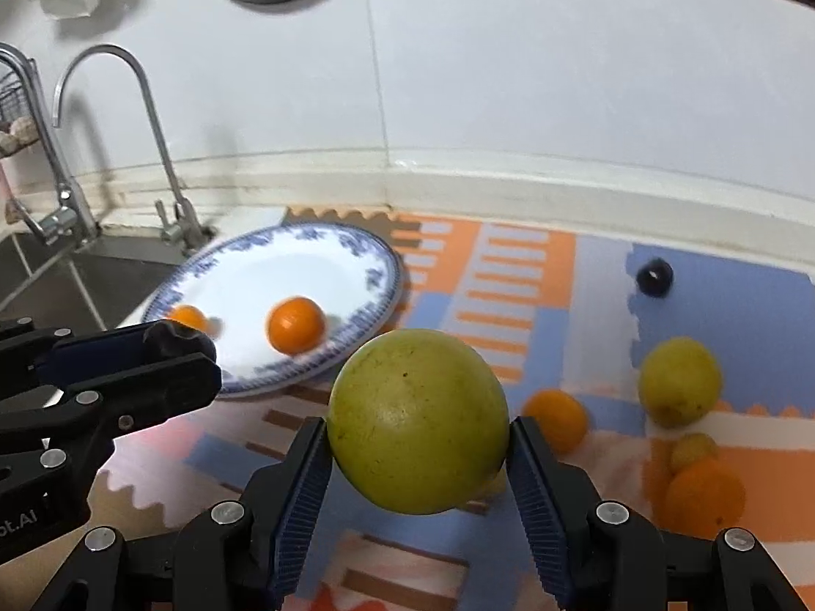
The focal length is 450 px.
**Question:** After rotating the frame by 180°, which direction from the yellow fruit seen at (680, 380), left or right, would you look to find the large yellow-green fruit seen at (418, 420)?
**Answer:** right

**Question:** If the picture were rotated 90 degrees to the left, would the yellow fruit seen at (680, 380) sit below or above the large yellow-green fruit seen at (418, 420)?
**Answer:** above

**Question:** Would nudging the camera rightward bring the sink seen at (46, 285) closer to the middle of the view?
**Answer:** no

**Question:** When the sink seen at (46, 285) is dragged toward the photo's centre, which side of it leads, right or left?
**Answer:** right

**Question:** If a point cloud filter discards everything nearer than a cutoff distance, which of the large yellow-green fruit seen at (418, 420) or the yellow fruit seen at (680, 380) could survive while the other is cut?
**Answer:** the yellow fruit

